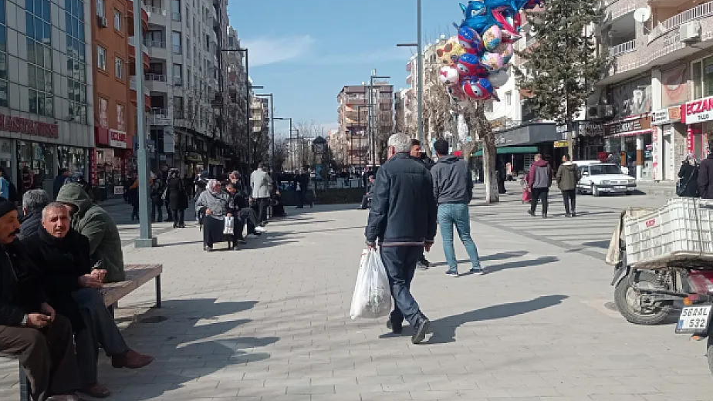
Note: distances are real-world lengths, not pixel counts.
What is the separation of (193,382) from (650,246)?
3563 mm

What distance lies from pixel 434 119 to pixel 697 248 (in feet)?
139

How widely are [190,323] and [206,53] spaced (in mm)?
69510

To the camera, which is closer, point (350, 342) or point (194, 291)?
point (350, 342)

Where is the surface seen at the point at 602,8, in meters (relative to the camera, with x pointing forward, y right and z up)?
(42.14, 14.43, 11.27)

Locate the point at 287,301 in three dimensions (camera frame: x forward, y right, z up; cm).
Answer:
(839, -81, -118)

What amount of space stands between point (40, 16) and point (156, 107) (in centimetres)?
2801

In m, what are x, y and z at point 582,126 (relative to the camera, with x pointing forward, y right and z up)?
(48.95, 15.37, 5.08)

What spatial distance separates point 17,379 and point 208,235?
8147 millimetres

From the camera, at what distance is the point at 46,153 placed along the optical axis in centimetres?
3271

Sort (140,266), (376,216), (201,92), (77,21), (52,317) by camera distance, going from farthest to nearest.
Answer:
(201,92) → (77,21) → (140,266) → (376,216) → (52,317)

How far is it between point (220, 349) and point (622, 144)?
41619 millimetres

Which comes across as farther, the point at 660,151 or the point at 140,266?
the point at 660,151

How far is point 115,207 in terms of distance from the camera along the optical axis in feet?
107

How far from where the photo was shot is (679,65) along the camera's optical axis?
118 ft

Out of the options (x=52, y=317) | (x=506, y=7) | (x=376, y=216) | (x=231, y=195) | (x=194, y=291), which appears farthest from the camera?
(x=506, y=7)

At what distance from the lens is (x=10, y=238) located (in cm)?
455

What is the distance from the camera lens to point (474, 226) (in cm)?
1791

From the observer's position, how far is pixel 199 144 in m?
69.3

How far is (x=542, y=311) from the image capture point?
25.0 feet

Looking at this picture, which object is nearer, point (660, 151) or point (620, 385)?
point (620, 385)

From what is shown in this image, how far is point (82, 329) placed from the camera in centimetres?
502

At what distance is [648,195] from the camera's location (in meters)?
32.4
